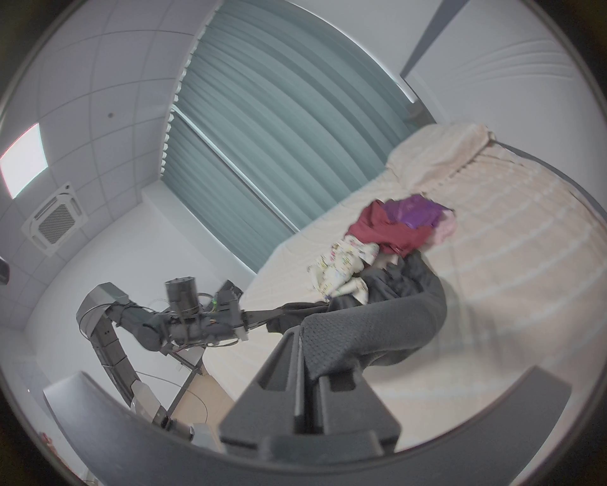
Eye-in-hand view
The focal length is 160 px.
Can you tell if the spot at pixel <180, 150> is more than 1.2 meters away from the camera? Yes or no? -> yes
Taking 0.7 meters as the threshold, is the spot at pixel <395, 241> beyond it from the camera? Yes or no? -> no
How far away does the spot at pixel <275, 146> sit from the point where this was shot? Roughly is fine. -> about 1.54 meters
